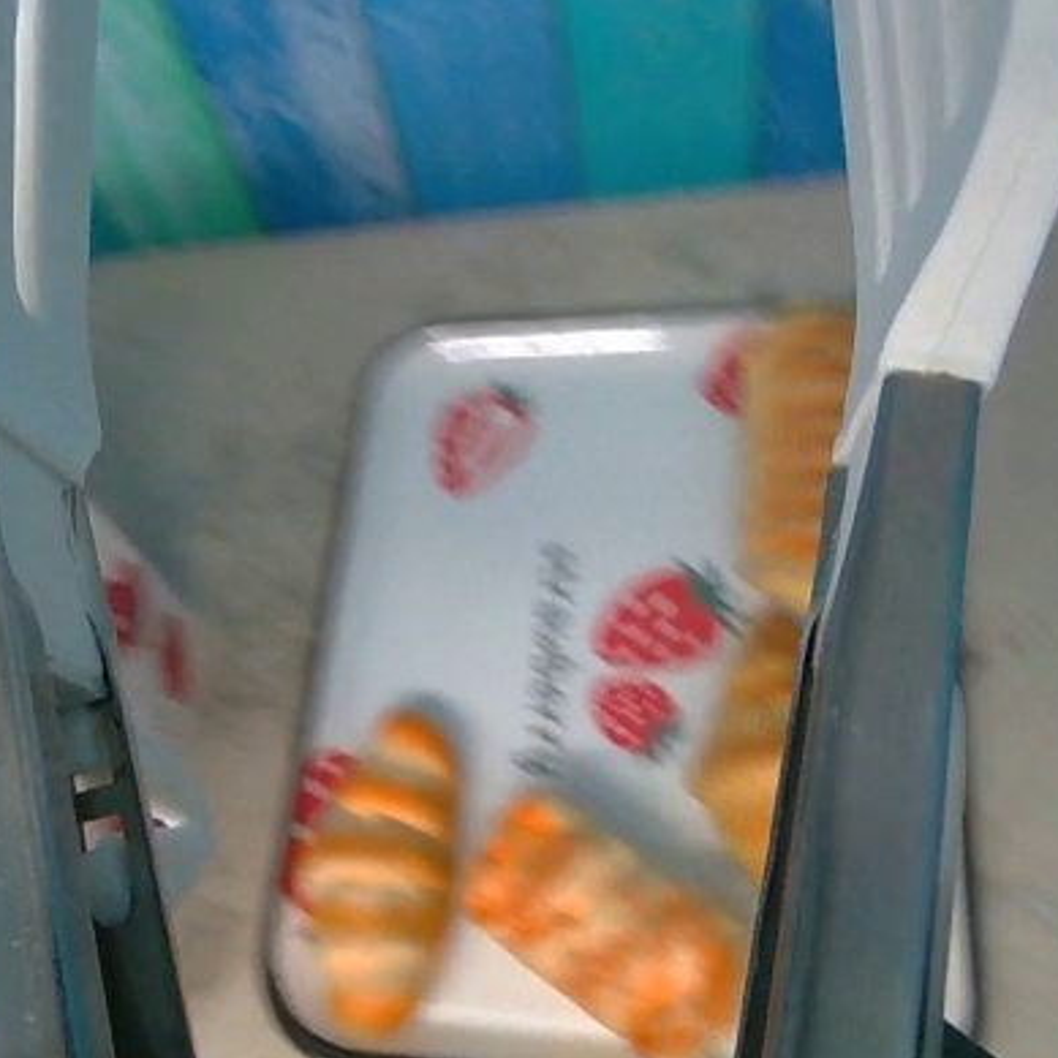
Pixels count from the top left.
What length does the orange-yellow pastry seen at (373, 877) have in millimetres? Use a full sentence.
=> The estimated length of the orange-yellow pastry seen at (373, 877) is 124mm.
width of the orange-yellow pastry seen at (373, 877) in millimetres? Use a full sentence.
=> The physical width of the orange-yellow pastry seen at (373, 877) comes out to 61mm.
